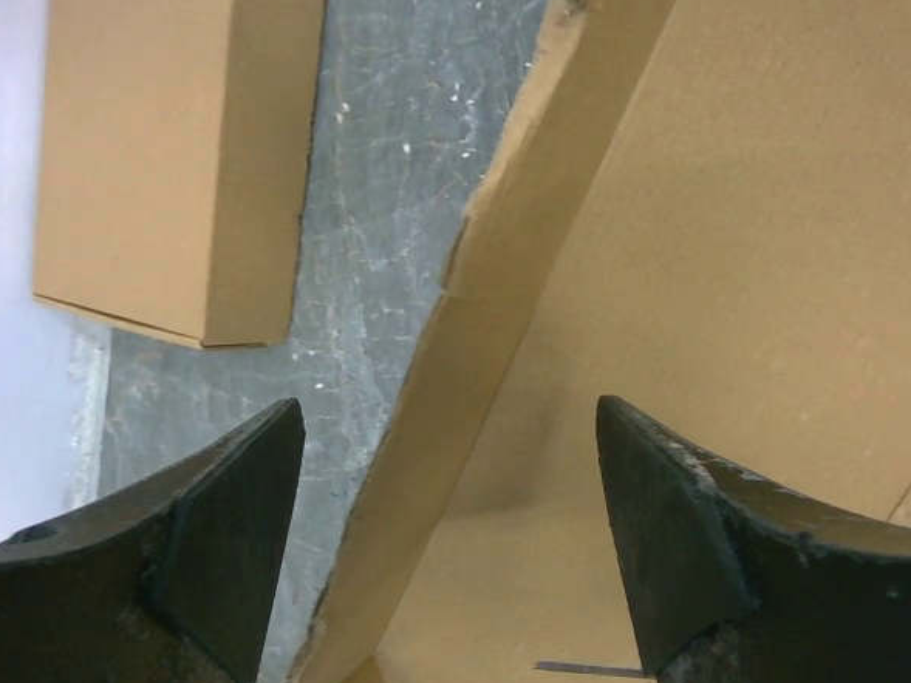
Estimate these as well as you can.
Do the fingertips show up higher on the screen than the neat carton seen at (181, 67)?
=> No.
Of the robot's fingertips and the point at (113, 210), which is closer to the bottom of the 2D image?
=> The robot's fingertips are nearer the bottom of the 2D image than the point at (113, 210).
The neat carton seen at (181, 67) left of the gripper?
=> yes
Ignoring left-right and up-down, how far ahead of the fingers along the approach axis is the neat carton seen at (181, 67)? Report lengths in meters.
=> About 0.246 meters, forward only.
